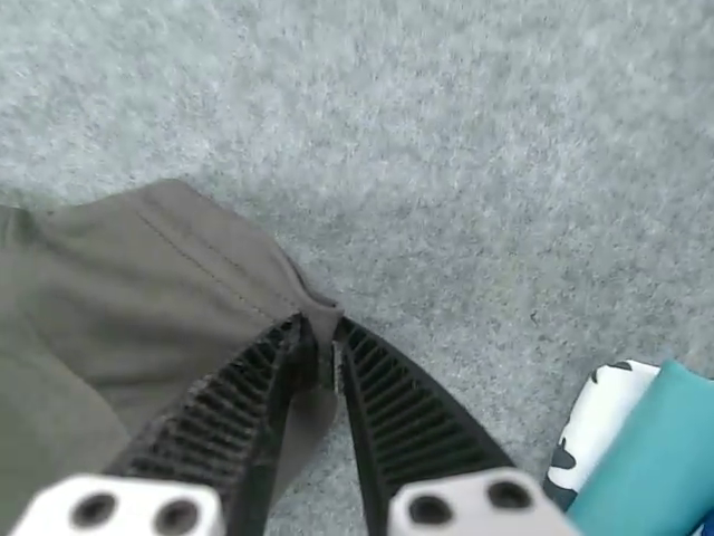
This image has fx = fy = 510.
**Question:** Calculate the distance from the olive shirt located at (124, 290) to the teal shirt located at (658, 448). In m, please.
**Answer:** 0.178 metres

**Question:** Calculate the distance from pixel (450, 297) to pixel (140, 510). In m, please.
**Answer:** 0.130 metres

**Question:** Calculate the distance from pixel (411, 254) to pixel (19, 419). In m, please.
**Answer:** 0.145 metres

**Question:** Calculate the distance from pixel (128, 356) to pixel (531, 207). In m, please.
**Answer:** 0.148 metres

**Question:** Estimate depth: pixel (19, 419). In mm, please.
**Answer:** 172 millimetres

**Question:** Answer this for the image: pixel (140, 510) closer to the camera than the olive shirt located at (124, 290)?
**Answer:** yes

